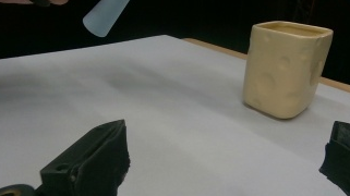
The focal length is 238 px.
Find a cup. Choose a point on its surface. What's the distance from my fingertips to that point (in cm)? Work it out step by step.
Where the fingertips would meet: pixel (221, 133), depth ≈ 11.2 cm
Cup: pixel (284, 69), depth ≈ 28.1 cm
Ahead = object depth − fingertip depth = 28.1 − 11.2 = 16.9 cm
Right of the fingertips ≈ 8.9 cm
Down from the fingertips ≈ -6.6 cm
Straight-line distance = √(ahead² + right² + down²) = √(16.9² + 8.9² + (-6.6)²) = 20.2 cm
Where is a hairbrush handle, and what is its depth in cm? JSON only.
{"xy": [106, 11], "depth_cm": 27.2}
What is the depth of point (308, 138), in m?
0.28
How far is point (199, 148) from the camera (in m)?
0.26
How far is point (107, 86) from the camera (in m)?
0.39
